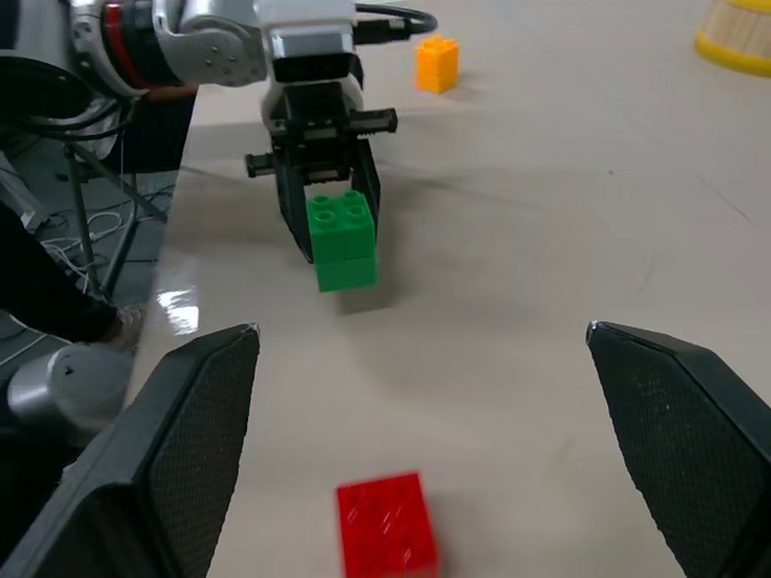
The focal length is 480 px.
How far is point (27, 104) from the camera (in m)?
0.320
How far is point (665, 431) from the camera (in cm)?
7.5
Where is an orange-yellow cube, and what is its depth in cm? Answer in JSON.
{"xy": [435, 65], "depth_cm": 45.0}
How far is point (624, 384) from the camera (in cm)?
8.7
